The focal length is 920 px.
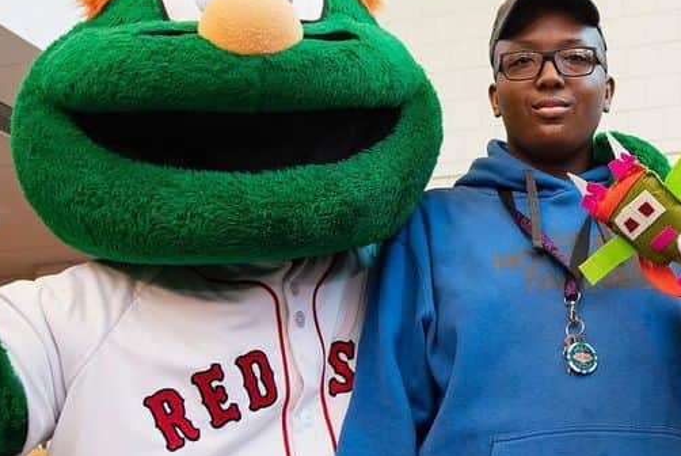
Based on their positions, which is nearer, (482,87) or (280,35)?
(280,35)

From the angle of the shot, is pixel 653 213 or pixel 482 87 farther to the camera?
pixel 482 87

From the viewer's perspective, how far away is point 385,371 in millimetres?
1147

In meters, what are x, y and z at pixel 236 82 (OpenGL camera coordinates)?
(-0.13, 0.18, -1.19)

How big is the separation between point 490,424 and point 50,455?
21.4 inches

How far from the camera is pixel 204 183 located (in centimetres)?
117

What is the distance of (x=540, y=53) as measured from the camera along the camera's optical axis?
1.37 metres

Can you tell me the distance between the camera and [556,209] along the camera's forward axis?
1292 mm

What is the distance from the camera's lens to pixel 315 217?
116 centimetres

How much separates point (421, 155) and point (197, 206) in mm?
323

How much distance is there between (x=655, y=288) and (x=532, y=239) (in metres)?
0.18

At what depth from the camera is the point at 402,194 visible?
1.25 meters

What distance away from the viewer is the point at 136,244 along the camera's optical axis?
45.9 inches

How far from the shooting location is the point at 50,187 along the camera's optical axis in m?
1.20

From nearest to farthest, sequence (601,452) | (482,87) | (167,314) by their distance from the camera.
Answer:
(601,452) < (167,314) < (482,87)

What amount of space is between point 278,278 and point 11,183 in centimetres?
391

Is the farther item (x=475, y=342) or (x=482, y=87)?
(x=482, y=87)

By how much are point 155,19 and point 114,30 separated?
0.07 m

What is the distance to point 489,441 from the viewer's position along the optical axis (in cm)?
108

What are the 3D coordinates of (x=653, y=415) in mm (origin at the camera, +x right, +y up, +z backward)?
(386, -232, -1095)

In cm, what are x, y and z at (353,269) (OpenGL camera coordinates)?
(2, -6, -135)

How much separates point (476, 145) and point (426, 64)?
57cm

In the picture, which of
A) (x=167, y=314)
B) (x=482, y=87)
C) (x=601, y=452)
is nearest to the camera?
(x=601, y=452)
